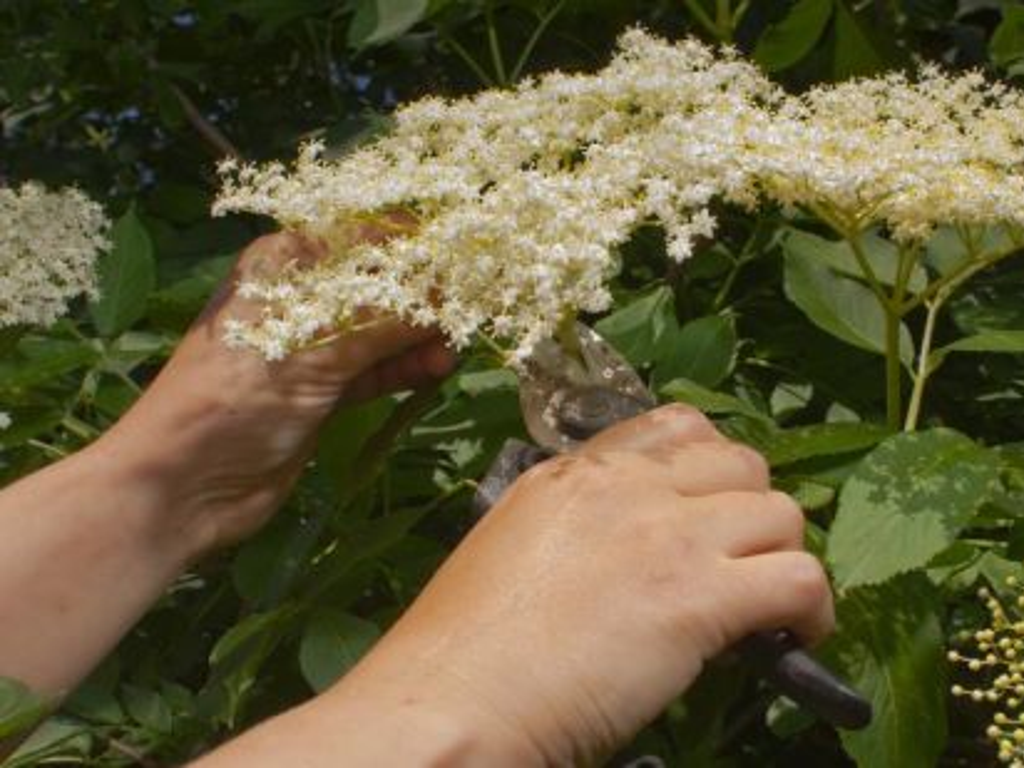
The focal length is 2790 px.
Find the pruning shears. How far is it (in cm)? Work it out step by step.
Position in the image: (590, 408)
Opposite edges: (530, 359), (848, 726)
Size in pixels = √((848 − 530)² + (726 − 359)²) = 486 px
Real size ≈ 18.4 cm
Depth = focal length × real size ÷ size in pixels = 2790 × 18.4 ÷ 486 = 105.6 cm
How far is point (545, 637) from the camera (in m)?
0.920
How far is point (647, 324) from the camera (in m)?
1.206
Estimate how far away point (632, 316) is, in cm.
121.5
